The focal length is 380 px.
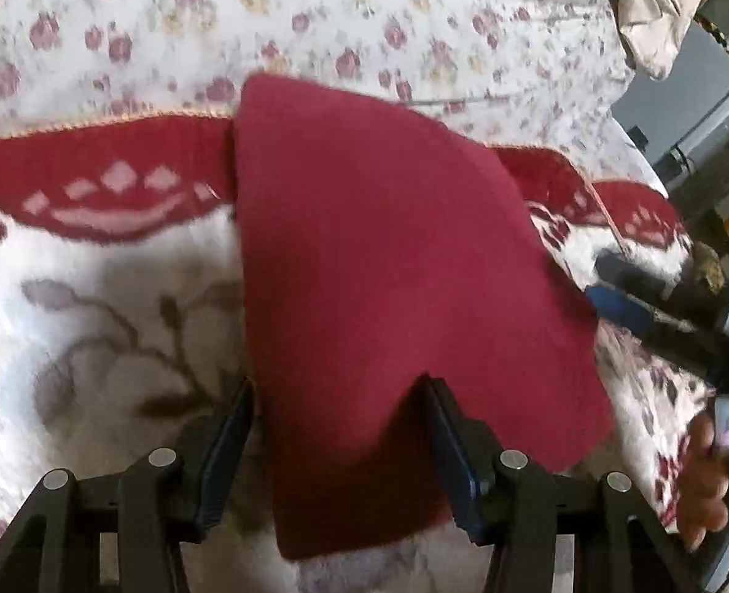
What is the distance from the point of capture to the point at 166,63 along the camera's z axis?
21.6 centimetres

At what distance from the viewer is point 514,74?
1.311ft

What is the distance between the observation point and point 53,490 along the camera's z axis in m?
0.054

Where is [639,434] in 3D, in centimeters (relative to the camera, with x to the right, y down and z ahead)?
(24.8, 12.1, 25.6)

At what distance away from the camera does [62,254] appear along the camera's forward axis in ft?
0.465

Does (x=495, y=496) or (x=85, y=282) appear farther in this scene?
(x=85, y=282)

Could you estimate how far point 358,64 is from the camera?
29.7 centimetres

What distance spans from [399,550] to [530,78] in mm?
536

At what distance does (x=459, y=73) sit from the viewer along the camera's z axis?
1.176 feet

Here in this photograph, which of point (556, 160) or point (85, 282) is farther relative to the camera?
point (556, 160)

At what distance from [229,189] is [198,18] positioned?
14.6cm

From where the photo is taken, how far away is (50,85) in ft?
0.560

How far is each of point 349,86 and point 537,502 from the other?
33.9 centimetres

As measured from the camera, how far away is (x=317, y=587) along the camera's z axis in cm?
11.4

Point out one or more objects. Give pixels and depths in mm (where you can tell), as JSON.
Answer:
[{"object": "cream blanket", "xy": [52, 325], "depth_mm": 120}, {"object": "dark red garment", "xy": [390, 276]}]

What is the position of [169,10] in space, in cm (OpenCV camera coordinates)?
(-13.8, -21.1, 19.0)

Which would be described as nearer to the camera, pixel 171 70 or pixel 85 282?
pixel 85 282

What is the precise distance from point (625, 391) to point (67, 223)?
1.388ft
